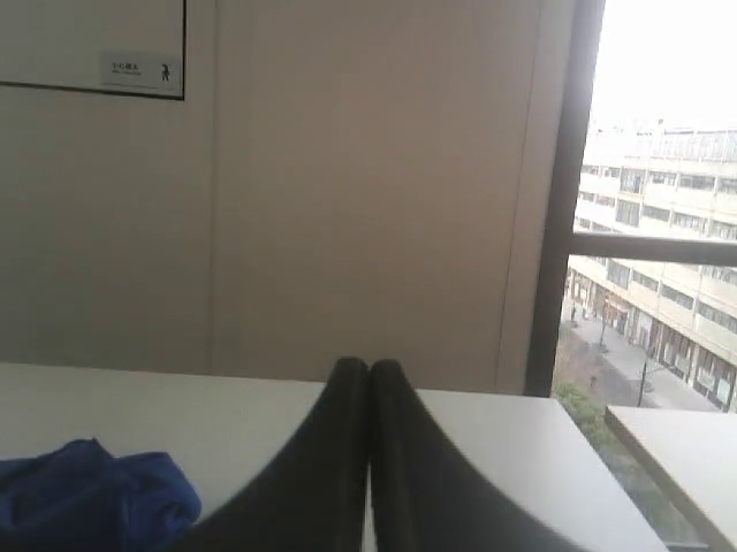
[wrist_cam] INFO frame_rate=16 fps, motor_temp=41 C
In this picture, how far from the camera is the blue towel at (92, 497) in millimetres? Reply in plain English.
By my estimate, the blue towel at (92, 497) is 386mm from the camera.
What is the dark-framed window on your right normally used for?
It is normally used to let in daylight and give a view outside.
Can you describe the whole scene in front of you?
I see a white tabletop in front of a plain pale wall, with some dark blue cloth at the lower left and dark gripper fingers at the bottom center. On the right, a window looks out over a street with a long multi-storey building beside it.
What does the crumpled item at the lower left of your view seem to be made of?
Soft fabric
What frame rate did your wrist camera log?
The logged frame rate is 16 fps.
